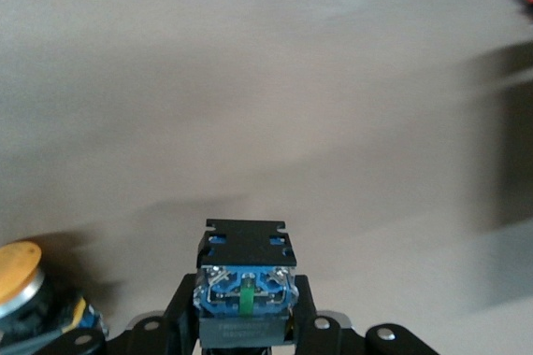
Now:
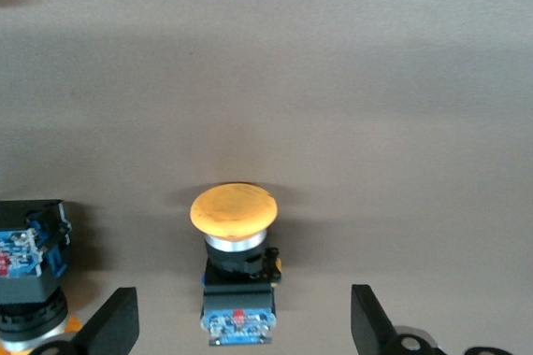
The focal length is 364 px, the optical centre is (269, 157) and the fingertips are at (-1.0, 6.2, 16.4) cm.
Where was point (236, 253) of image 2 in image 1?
[1, 317]
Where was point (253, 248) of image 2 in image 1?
[24, 306]
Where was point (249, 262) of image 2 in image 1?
[22, 319]
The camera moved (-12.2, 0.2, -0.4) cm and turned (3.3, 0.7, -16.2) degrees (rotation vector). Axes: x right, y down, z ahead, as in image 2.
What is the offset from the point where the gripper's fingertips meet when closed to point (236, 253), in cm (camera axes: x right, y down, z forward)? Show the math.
Same point in image 1: (1, 317)
Lens distortion: small
Without the rotation = (1, 317) rotated by (-3.3, -0.7, 16.2) degrees = (-50, 259)
Parallax in x = -50 - 236 = -286 px
Pixels from centre = -50 - 269 = -319 px
Depth = (focal length × move right - pixels from centre × move ahead) / parallax = (364 × (-12.2) - (-319) × (-0.4)) / (-286) = (-4440.8 - 127.6) / (-286) = -4568.4 / (-286) = 16.0 cm
Right of the camera = (x - centre x) × depth / focal length = (236 - 269) × 16.0 / 364 = -1.5 cm
Down from the camera = (y - centre y) × depth / focal length = (253 - 157) × 16.0 / 364 = 4.2 cm
Offset = (right, down, depth) - fingertips = (-1.5, 4.2, 16.0) - (-1.0, 6.2, 16.4) = (-0.5, -2.0, -0.4) cm
Between the fingers? no
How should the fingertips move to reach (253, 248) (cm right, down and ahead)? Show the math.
Same point in image 1: (24, 306)
Lens distortion: small
Without the rotation = (24, 306) rotated by (-3.3, -0.7, 16.2) degrees = (-23, 254)
Parallax in x = -23 - 253 = -276 px
Pixels from centre = -23 - 269 = -292 px
Depth = (focal length × move right - pixels from centre × move ahead) / parallax = (364 × (-12.2) - (-292) × (-0.4)) / (-276) = (-4440.8 - 116.8) / (-276) = -4557.6 / (-276) = 16.5 cm
Right of the camera = (x - centre x) × depth / focal length = (253 - 269) × 16.5 / 364 = -0.7 cm
Down from the camera = (y - centre y) × depth / focal length = (248 - 157) × 16.5 / 364 = 4.1 cm
Offset = (right, down, depth) - fingertips = (-0.7, 4.1, 16.5) - (-1.0, 6.2, 16.4) = (0.3, -2.1, 0.1) cm
Between the fingers? no
